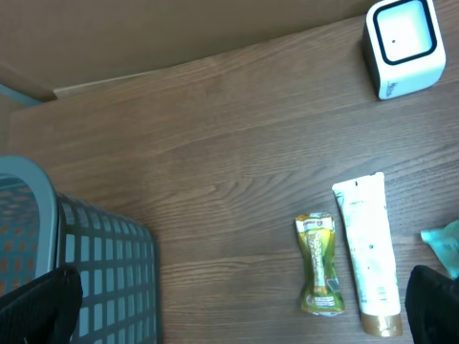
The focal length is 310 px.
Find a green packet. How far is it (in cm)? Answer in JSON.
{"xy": [320, 297], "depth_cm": 39.5}
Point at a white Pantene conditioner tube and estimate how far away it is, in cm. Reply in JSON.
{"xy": [359, 192], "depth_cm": 44.5}
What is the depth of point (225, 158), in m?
0.55
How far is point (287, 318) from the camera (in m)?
0.46
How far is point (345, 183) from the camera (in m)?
0.47
